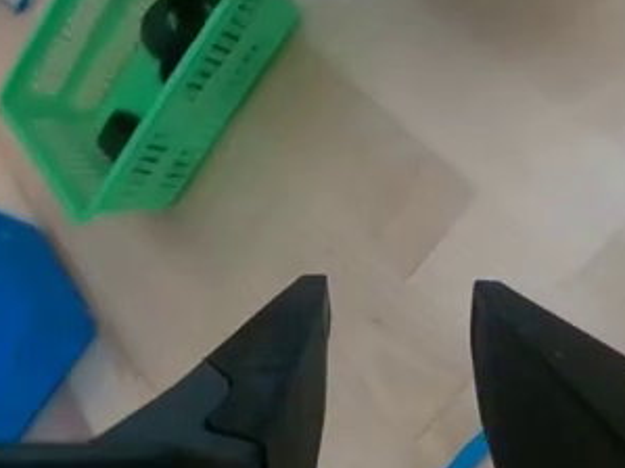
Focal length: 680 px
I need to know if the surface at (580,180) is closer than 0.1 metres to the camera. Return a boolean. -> False
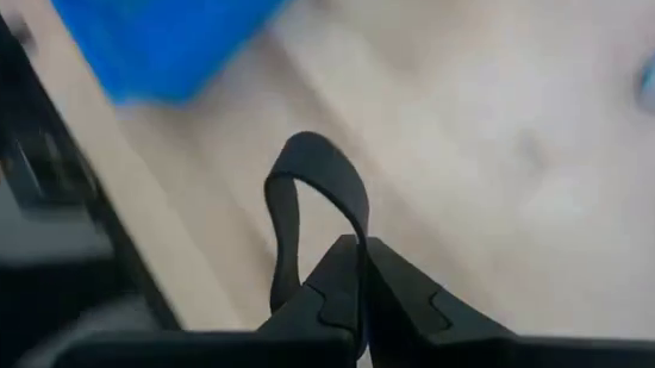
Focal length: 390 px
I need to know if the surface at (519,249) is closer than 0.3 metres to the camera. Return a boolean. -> True
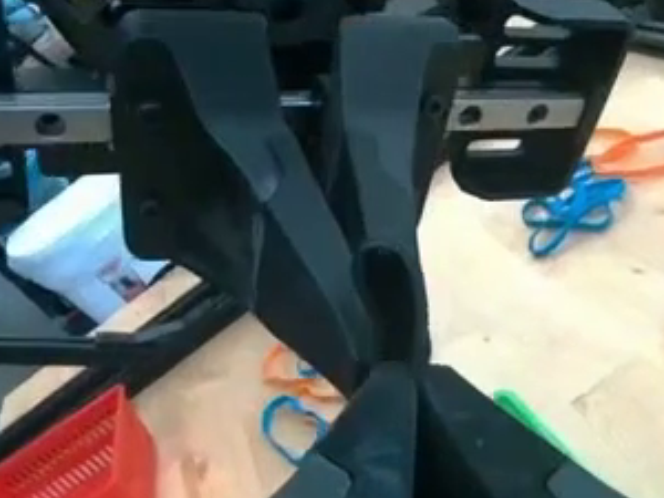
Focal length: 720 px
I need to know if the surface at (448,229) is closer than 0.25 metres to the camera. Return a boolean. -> False
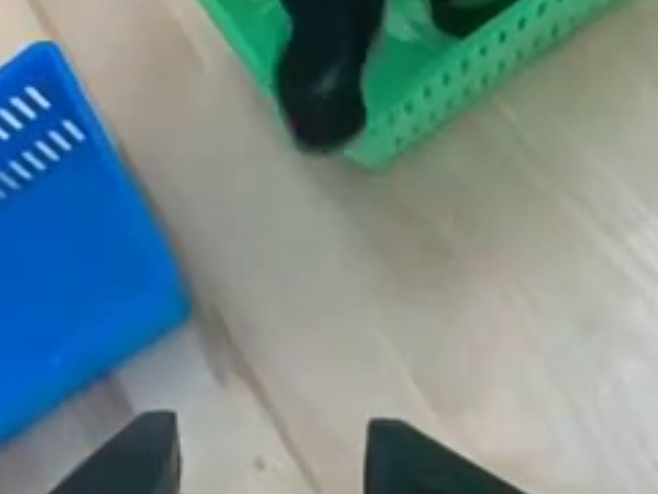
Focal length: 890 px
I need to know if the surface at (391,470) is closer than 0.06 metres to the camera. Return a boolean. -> False
